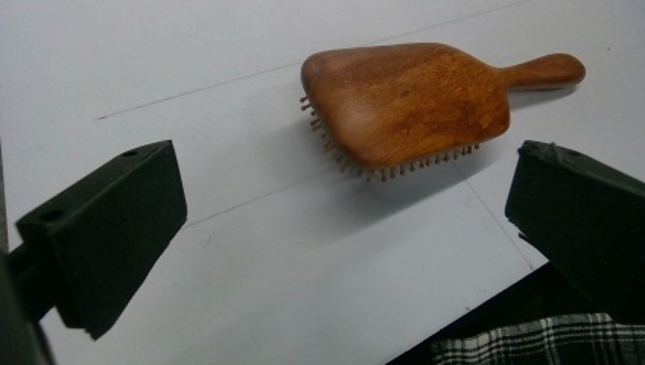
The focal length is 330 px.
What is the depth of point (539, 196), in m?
0.083
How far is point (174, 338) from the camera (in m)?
0.156
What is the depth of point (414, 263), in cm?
18.6
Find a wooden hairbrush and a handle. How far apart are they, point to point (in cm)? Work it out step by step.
Wooden hairbrush: pixel (406, 101), depth ~ 17.7 cm
Handle: pixel (554, 72), depth ~ 24.5 cm
Gap across the image ~ 13.4 cm
Depth gap = 24.5 - 17.7 = 6.8 cm
Straight-line distance = sqrt(gap across the image**2 + depth gap**2) = sqrt(13.4**2 + 6.8**2) = 15.0 cm
